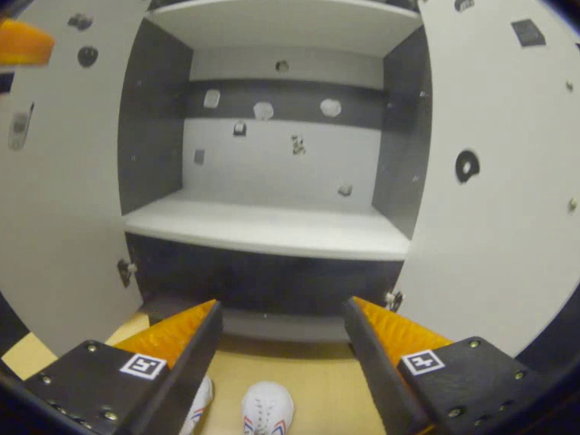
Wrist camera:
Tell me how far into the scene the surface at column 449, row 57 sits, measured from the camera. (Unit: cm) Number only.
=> 19.2
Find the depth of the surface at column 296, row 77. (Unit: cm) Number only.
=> 48.7
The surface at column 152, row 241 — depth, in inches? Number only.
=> 16.7
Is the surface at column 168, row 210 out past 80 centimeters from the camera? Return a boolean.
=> false
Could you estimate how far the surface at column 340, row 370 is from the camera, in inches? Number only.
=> 15.9
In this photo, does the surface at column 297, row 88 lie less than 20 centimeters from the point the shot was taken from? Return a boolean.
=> false
